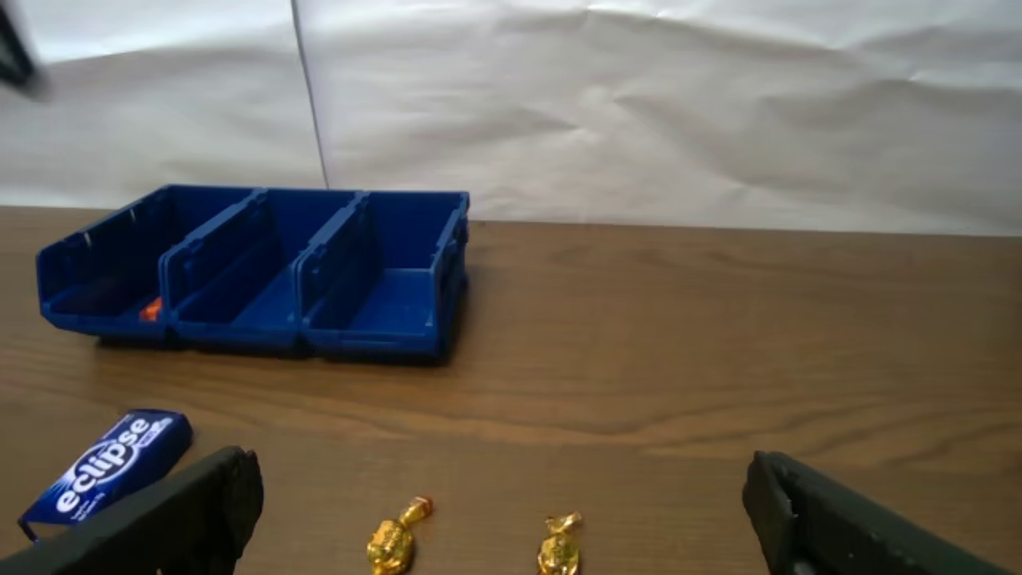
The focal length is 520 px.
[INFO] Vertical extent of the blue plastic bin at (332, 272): 0.083 m
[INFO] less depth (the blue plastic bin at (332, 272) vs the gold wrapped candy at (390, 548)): The gold wrapped candy
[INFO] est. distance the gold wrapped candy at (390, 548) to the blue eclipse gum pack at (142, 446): 0.153 m
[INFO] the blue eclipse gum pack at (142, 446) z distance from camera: 0.285 m
